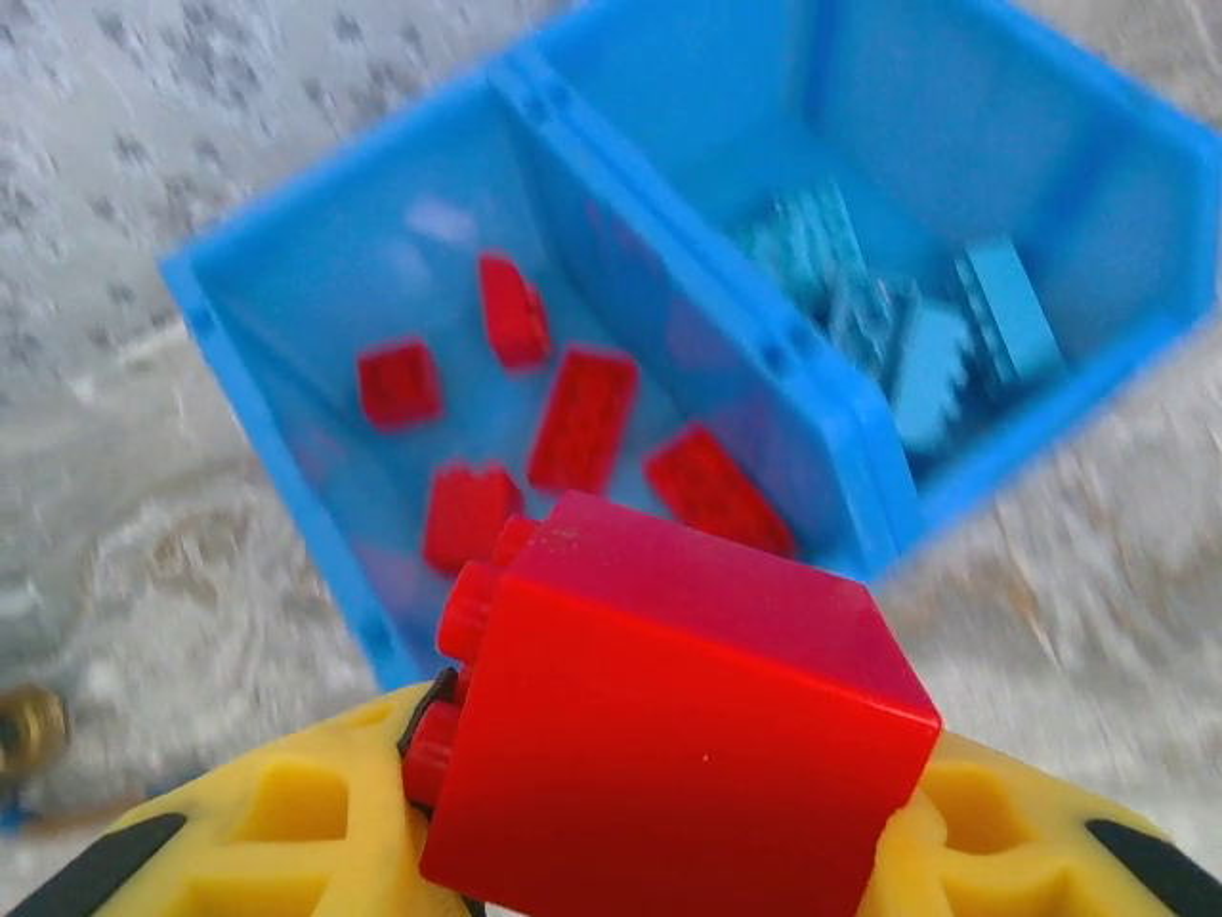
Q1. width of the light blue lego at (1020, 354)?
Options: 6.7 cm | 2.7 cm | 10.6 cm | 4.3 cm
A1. 2.7 cm

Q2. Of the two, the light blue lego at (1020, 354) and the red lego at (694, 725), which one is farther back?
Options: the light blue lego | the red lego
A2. the light blue lego

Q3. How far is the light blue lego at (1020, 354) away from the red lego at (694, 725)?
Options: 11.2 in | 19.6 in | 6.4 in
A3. 11.2 in

